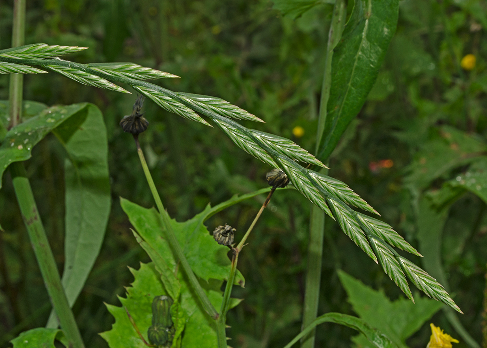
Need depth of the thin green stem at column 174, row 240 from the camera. Its depth is about 12.4cm.
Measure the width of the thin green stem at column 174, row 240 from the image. Around 0.2cm across.
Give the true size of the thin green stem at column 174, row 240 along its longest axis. Best guess, 4.1cm.
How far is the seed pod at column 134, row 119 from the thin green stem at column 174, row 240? Approximately 2.7cm.
